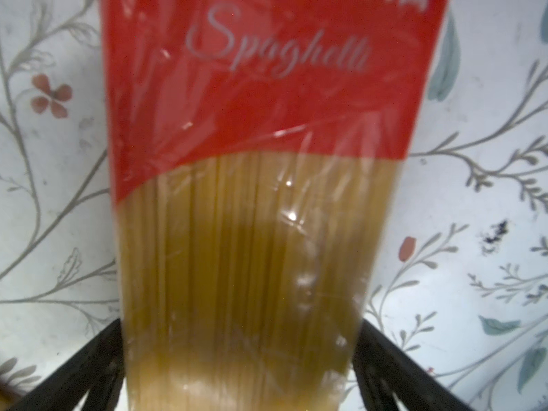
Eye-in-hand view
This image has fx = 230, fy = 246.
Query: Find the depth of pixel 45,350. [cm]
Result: ~8.3 centimetres
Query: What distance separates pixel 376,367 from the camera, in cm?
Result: ~8.4 centimetres
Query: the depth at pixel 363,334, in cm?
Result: ~9.1 centimetres
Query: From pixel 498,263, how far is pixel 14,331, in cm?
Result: ~21.5 centimetres
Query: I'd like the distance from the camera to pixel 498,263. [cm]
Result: ~12.8 centimetres
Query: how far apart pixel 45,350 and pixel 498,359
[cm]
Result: ~22.9 centimetres
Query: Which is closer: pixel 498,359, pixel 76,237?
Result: pixel 76,237
